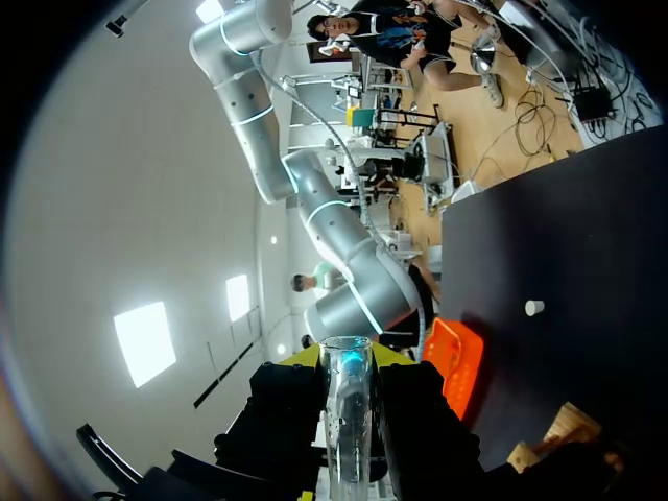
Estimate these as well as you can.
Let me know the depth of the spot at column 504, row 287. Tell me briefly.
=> Maybe 0.32 m.
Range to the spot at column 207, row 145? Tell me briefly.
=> It's about 1.99 m away.
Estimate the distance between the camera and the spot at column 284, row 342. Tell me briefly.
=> About 4.71 m.
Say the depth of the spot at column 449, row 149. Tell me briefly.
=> About 1.81 m from the camera.
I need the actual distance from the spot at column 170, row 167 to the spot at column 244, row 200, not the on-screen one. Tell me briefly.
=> Close to 1.72 m.
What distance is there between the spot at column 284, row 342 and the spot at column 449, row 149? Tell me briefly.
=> ~4.79 m
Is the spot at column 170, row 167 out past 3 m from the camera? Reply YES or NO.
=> NO.
